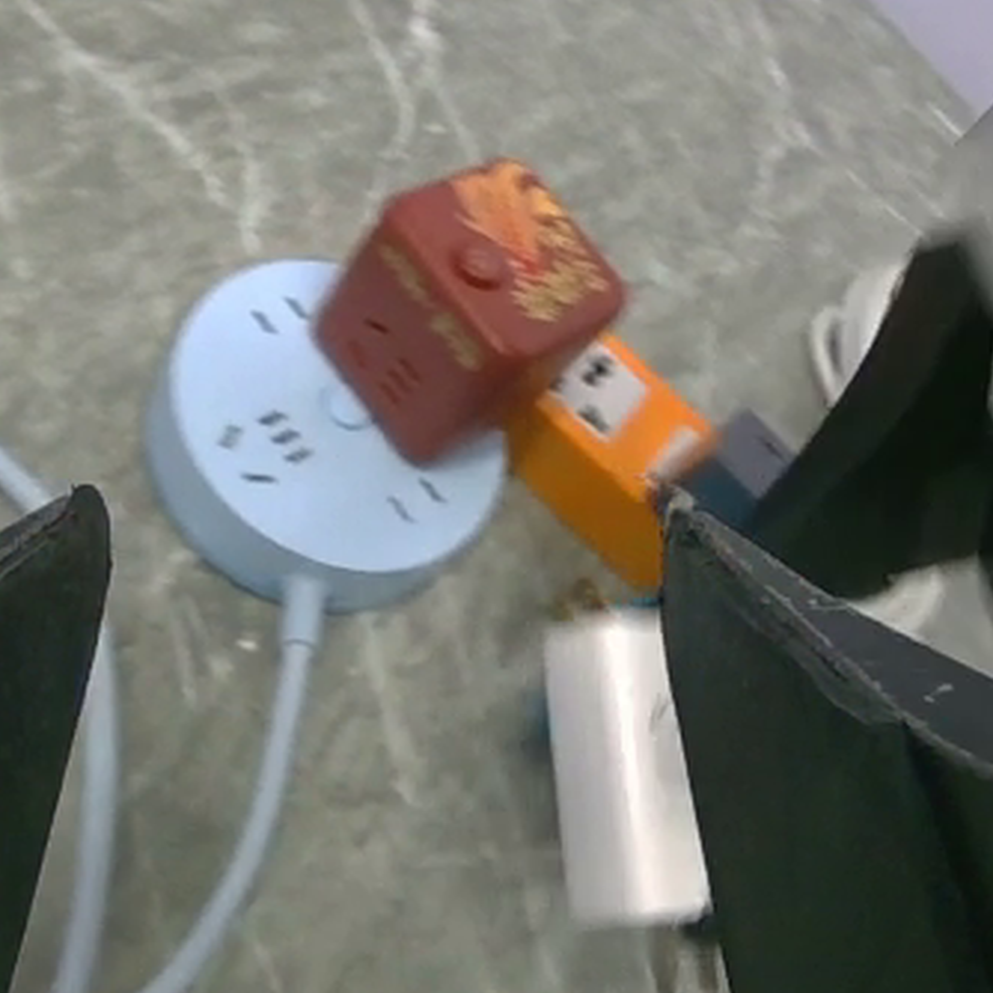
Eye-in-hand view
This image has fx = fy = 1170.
If the image were flipped left-to-right, on which side of the red cube adapter at x=474, y=292 would the white plug at x=625, y=807 be, left or right? Left
If a scanner read the photo column by column starting from the right, which would it reach first: the red cube adapter at x=474, y=292 or the white plug at x=625, y=807? The white plug
Using top-left origin pixel coordinates, which of the white plug at x=625, y=807 or the orange power strip at x=613, y=429 has the minimum vertical coordinate? The orange power strip
